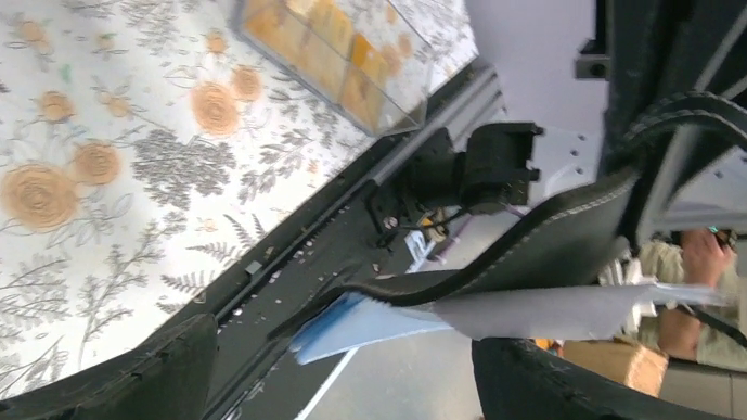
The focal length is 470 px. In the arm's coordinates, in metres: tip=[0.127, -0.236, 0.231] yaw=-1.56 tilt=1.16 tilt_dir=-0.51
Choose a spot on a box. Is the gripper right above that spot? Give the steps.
Box: pixel (346, 46)
Going straight down, the gripper lands at: (340, 324)
Offset right in the picture ~ 0.236 m
Offset up in the picture ~ 0.257 m
Picture right, in the arm's axes = (cos(yaw), sin(yaw)) = (cos(-1.56), sin(-1.56)) = (0.011, -1.000)
Picture up, in the arm's axes = (-sin(yaw), cos(yaw)) = (1.000, 0.011)
Move = offset right * picture right + offset up * picture up = 0.236 * (0.011, -1.000) + 0.257 * (1.000, 0.011) = (0.260, -0.233) m
Goal = tip + move = (0.127, -0.236) + (0.260, -0.233) = (0.387, -0.469) m
Distance to move = sqrt(0.260**2 + (-0.233)**2) = 0.349 m
Lined up (within 0.02 m)? 0.349 >= 0.02, so no
